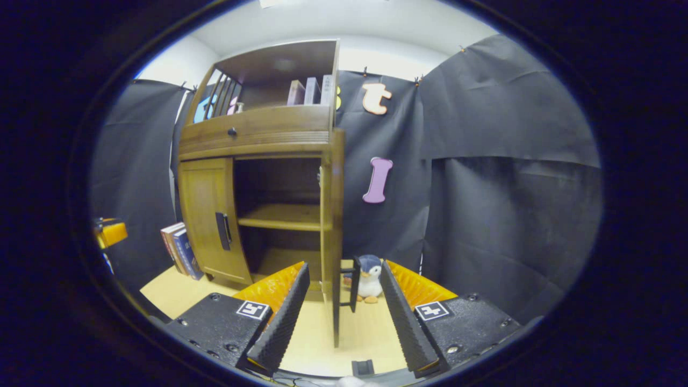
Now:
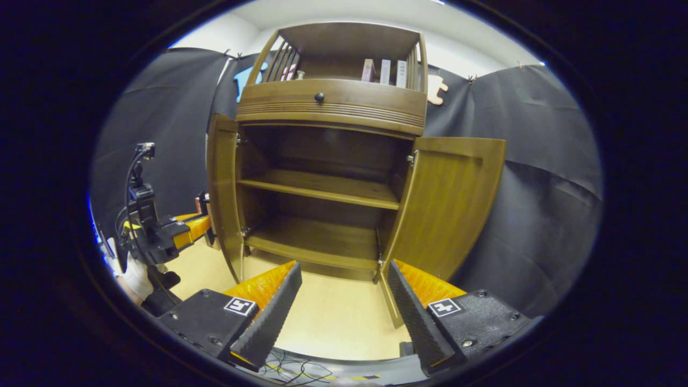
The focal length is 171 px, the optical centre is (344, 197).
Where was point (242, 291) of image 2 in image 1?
on the gripper
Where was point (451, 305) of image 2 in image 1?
on the gripper
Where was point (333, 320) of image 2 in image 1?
out of view
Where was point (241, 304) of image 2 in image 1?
on the gripper
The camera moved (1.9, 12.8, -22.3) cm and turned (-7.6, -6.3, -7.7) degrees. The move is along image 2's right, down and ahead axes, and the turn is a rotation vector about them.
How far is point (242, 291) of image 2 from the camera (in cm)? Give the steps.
Match in image 1: it moves with the camera, so can't triangulate
Estimated depth ~ 8.3 cm
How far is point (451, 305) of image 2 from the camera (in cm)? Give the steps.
Match in image 1: it moves with the camera, so can't triangulate
Estimated depth ~ 6.1 cm
